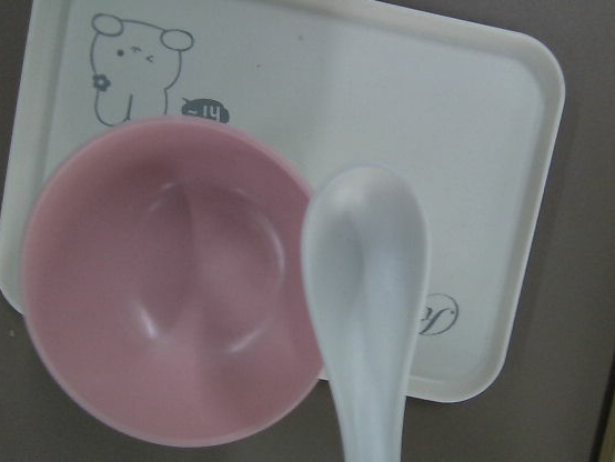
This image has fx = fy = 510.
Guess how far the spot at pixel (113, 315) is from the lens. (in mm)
253
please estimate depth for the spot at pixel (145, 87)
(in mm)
308
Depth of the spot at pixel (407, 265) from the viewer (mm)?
155
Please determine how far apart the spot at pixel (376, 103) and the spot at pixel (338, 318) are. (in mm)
187
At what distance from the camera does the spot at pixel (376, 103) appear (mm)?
305
